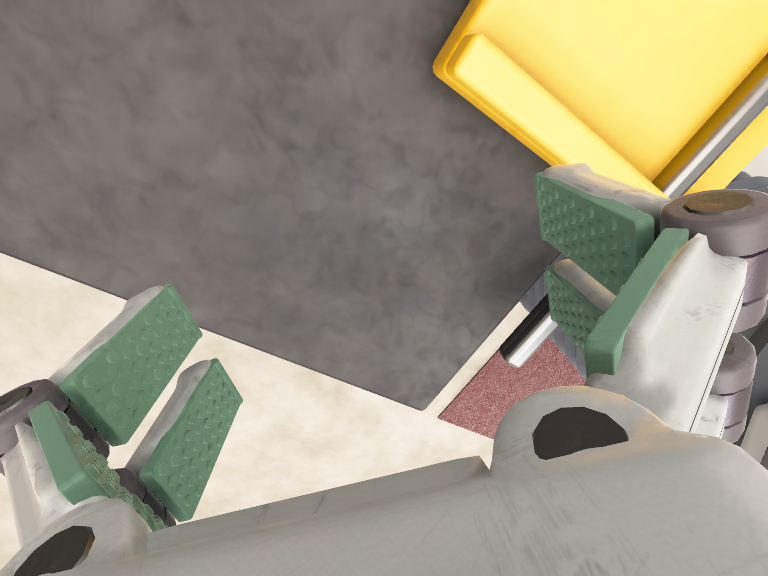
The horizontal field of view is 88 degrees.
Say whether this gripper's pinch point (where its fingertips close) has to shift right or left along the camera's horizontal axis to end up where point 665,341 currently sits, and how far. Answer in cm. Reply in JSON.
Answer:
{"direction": "right", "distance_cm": 4.0}

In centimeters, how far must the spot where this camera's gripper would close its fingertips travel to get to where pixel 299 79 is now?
27.2

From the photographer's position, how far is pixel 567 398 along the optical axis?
4.2cm

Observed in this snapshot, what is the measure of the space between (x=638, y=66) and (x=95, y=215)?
0.477 metres

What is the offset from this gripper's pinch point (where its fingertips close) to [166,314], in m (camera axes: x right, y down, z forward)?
(-0.060, 0.004, -0.012)

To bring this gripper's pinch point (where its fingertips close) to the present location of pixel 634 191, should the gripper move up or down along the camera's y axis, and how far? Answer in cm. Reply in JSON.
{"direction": "up", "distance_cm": 2.4}

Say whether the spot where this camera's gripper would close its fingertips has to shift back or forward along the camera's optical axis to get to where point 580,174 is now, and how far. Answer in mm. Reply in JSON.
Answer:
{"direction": "back", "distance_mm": 30}

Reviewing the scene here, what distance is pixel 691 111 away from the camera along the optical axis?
0.339 meters

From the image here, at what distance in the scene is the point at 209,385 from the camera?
0.420 ft

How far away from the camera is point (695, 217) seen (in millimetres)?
65

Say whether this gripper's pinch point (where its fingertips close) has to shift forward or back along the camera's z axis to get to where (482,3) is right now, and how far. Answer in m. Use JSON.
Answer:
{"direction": "forward", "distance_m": 0.154}

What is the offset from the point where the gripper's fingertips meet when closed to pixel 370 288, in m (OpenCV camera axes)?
(-0.010, -0.004, 0.304)

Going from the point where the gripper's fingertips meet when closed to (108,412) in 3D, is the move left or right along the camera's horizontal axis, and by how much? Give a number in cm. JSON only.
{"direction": "left", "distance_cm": 5.7}

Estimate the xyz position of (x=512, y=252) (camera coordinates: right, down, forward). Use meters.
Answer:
(0.141, -0.039, 0.435)

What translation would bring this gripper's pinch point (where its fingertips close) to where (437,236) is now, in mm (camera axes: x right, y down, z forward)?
(60, -58, 284)

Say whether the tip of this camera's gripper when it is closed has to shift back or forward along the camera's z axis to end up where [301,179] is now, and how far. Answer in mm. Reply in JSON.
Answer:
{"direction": "forward", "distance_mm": 237}

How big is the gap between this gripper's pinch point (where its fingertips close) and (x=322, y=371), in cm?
37.2

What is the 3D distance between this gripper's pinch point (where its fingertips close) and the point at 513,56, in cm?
26.7

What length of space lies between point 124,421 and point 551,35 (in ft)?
1.154

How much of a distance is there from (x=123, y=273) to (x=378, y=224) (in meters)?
0.254
